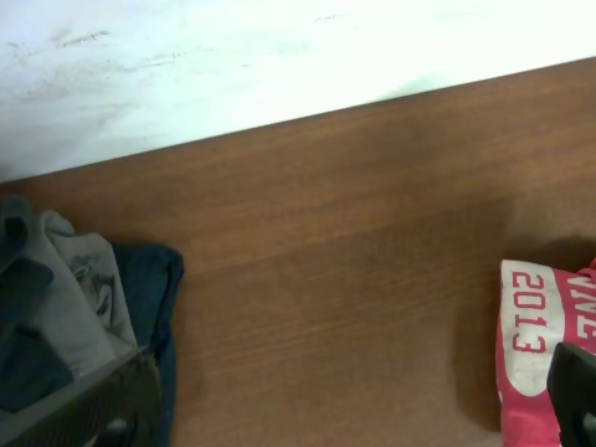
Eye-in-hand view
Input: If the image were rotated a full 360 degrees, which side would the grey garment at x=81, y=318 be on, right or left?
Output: Left.
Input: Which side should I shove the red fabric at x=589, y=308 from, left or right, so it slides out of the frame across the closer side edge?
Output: Left.
